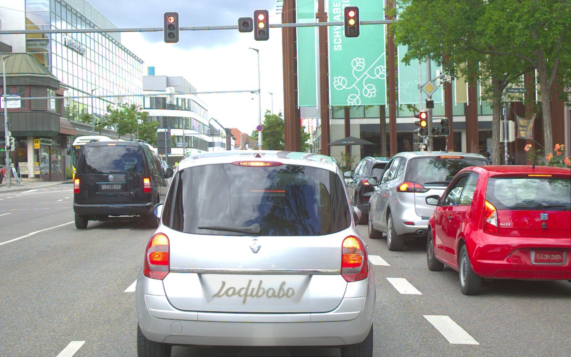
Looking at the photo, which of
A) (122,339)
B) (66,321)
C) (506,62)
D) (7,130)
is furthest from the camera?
(7,130)

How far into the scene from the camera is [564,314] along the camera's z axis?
33.7 feet

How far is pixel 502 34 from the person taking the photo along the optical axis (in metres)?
21.8

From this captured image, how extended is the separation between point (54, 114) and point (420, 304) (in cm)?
6489

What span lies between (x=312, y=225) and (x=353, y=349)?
86cm

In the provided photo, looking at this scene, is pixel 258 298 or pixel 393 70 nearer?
pixel 258 298

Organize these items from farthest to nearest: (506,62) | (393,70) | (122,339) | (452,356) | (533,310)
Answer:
1. (393,70)
2. (506,62)
3. (533,310)
4. (122,339)
5. (452,356)

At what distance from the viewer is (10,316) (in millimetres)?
9744

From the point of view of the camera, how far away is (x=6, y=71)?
237 ft

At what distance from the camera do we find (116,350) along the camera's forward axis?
26.2 ft

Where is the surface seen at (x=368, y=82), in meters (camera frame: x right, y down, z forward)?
(5.39, -5.82, 64.85)

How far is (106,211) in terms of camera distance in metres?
20.8

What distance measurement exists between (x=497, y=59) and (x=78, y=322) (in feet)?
63.0

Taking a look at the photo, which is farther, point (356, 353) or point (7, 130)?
point (7, 130)

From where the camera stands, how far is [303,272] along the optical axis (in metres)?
6.69

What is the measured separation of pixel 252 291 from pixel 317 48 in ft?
193

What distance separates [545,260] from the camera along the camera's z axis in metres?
11.0

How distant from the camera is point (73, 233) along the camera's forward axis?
20082mm

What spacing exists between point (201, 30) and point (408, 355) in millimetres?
27942

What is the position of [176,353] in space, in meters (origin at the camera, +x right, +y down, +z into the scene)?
(-0.79, 1.31, 7.50)

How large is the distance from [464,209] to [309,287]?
5845 mm

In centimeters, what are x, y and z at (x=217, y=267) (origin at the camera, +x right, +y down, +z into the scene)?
(-43, 60, 667)

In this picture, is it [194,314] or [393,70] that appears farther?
[393,70]
